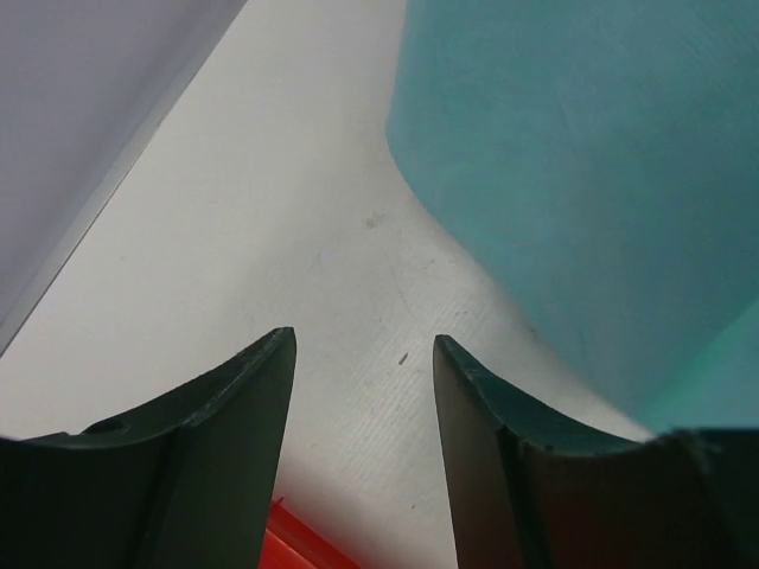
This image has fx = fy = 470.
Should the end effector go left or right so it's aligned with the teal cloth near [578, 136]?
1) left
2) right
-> 2)
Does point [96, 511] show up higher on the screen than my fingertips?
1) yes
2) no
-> 2)
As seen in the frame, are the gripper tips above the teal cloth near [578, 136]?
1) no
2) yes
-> 1)
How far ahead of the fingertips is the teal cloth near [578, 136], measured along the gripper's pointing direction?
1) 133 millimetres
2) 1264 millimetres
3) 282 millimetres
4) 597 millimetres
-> 3)
